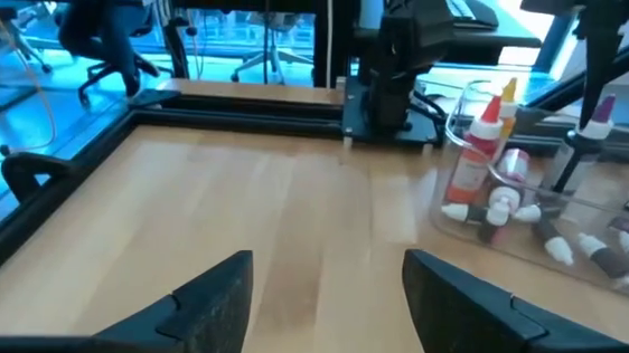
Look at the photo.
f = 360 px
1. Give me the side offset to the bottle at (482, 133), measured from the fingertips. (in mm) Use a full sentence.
The left-right offset of the bottle at (482, 133) with respect to the end effector is 167 millimetres right.
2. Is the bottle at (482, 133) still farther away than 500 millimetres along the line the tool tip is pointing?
No.
